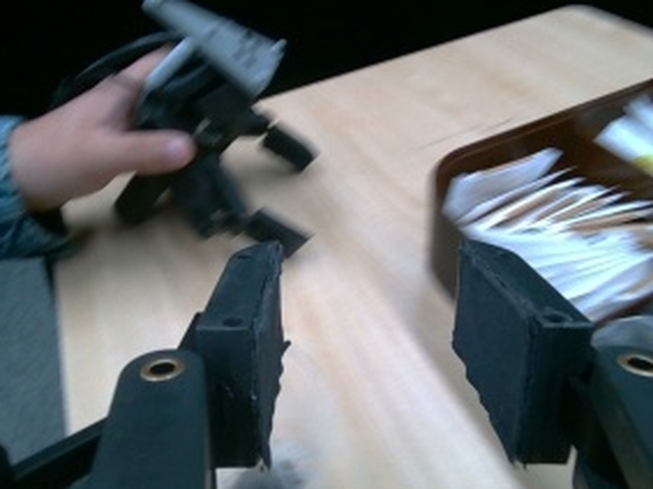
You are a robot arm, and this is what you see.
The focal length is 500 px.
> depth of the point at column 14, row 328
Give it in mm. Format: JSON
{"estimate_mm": 1333}
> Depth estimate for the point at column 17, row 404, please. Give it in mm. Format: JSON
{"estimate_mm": 1162}
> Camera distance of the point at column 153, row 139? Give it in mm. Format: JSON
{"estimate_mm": 284}
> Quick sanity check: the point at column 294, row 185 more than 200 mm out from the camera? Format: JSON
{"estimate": true}
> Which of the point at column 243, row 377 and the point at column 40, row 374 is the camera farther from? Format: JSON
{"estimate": "point at column 40, row 374"}
